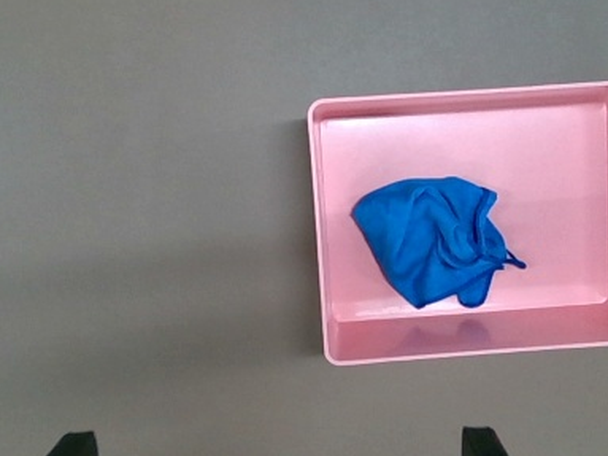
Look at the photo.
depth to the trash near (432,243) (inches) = 24.2
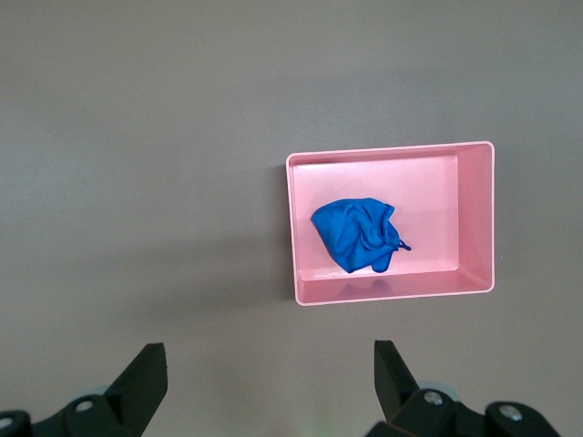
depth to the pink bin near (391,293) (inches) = 23.3
